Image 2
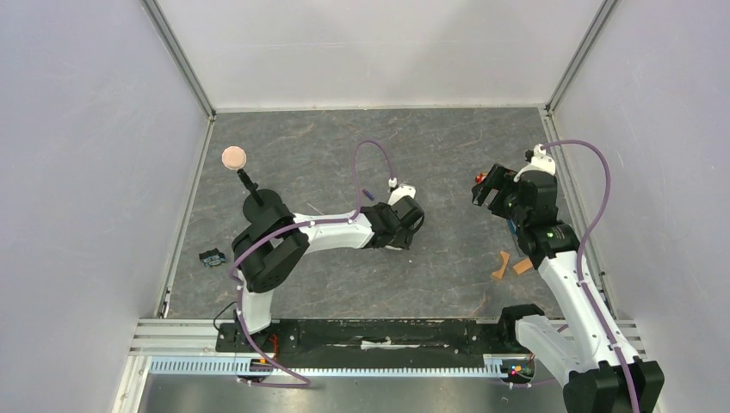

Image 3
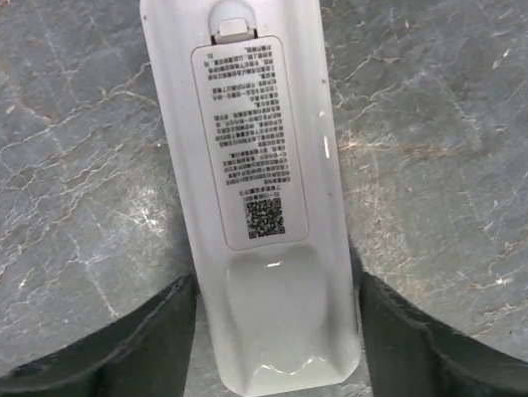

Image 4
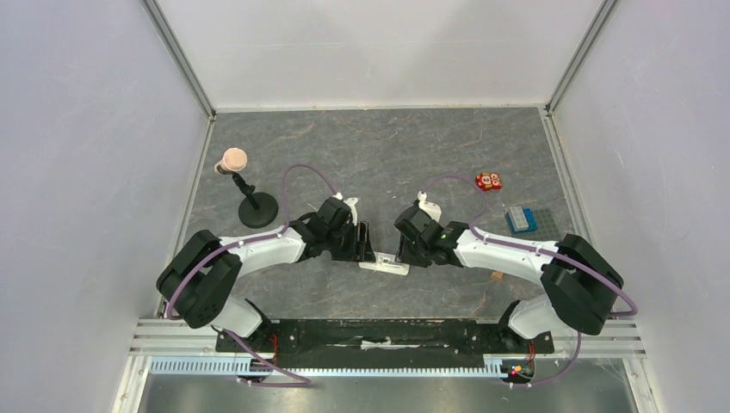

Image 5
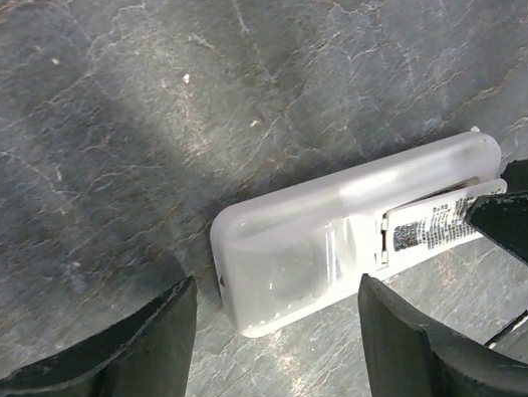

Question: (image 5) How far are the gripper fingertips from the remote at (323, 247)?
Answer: About 21 millimetres.

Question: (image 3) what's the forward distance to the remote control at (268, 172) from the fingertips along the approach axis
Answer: 11 millimetres more.

